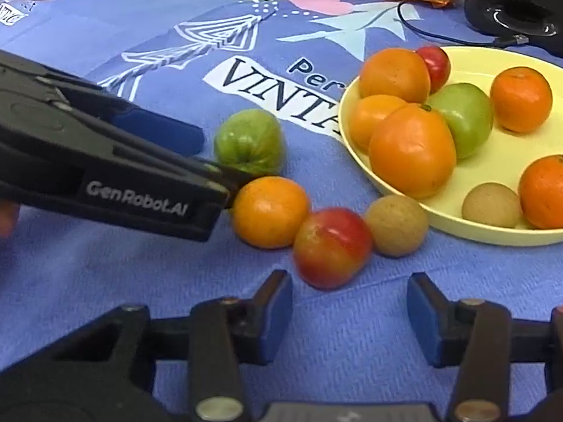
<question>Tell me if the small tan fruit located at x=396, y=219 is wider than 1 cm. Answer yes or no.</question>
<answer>yes</answer>
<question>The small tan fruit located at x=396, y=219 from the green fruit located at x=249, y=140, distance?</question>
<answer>7.9 cm</answer>
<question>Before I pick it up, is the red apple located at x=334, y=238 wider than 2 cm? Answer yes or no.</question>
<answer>yes</answer>
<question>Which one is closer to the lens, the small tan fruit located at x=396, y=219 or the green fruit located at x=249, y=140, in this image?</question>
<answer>the small tan fruit</answer>
